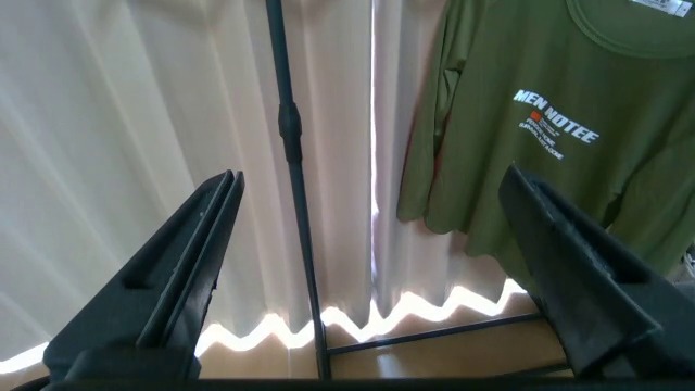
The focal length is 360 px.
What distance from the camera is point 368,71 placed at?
2.166 feet

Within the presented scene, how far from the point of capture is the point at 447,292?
1.167 metres

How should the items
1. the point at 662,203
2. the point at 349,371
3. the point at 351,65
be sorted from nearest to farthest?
the point at 662,203 → the point at 351,65 → the point at 349,371

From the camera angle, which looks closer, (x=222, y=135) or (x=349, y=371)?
(x=222, y=135)

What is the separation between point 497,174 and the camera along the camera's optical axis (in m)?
0.687

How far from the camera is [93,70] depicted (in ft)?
2.016

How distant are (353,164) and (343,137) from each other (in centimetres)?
7.0

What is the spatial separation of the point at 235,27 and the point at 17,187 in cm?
56.3

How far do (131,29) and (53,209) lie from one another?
463mm

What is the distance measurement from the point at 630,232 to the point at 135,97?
869 millimetres

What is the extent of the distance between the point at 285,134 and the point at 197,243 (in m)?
0.439

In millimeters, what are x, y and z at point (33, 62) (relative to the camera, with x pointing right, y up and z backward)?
(-511, 212, -581)

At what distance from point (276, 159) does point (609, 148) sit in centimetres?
59.4

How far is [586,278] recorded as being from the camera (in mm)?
106

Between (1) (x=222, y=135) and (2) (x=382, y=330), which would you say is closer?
(1) (x=222, y=135)

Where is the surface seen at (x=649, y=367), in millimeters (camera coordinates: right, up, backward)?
(75, -43, -86)

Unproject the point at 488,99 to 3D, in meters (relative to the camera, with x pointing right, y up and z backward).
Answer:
(0.259, 0.167, -0.640)

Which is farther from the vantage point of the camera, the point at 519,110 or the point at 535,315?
the point at 535,315

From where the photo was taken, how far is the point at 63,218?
30.97 inches

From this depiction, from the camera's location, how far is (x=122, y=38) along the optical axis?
0.578 meters

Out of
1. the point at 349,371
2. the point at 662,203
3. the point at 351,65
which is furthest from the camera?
the point at 349,371

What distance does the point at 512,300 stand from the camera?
3.940 feet

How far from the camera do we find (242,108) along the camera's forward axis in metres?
0.699
